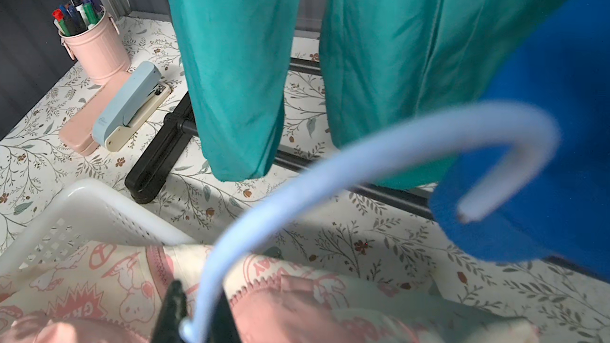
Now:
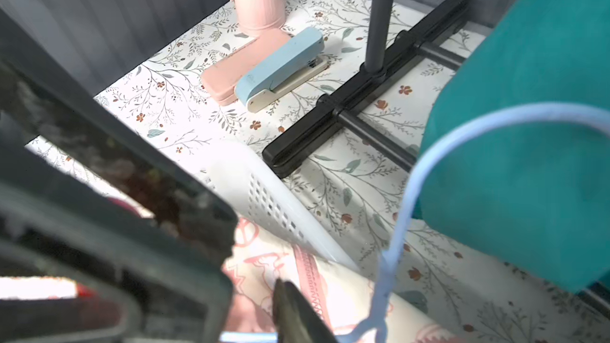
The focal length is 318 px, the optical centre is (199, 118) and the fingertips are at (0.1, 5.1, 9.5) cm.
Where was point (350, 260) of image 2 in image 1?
[191, 239]
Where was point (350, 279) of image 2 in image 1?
[193, 250]
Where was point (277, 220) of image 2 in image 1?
[139, 236]
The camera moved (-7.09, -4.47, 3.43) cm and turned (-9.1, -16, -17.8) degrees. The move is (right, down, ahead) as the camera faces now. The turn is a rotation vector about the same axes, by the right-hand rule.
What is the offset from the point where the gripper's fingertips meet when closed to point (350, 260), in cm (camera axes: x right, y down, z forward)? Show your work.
Match in image 1: (191, 239)
Lens distortion: small
Without the rotation = (191, 239) rotated by (9.1, 16, 17.8) degrees = (250, 192)
Parallax in x = 250 - 350 = -100 px
Pixels from centre = 250 - 199 = 51 px
Depth = (focal length * move right - pixels from centre * move ahead) / parallax = (318 * (-7.09) - 51 * 3.43) / (-100) = (-2254.62 - 174.93) / (-100) = -2429.55 / (-100) = 24.3 cm
Right of the camera ~ 11.5 cm
Down from the camera ~ 10.1 cm
Offset = (right, down, depth) - fingertips = (11.5, 10.1, 24.3) - (0.1, 5.1, 9.5) = (11.4, 5.0, 14.8) cm
Between the fingers? no
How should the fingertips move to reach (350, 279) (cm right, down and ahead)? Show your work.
Match in image 1: (193, 250)
Lens distortion: small
Without the rotation = (193, 250) rotated by (9.1, 16, 17.8) degrees = (249, 202)
Parallax in x = 249 - 350 = -101 px
Pixels from centre = 249 - 199 = 50 px
Depth = (focal length * move right - pixels from centre * move ahead) / parallax = (318 * (-7.09) - 50 * 3.43) / (-101) = (-2254.62 - 171.5) / (-101) = -2426.12 / (-101) = 24.0 cm
Right of the camera ~ 11.5 cm
Down from the camera ~ 11.3 cm
Offset = (right, down, depth) - fingertips = (11.5, 11.3, 24.0) - (0.1, 5.1, 9.5) = (11.4, 6.2, 14.5) cm
Between the fingers? no
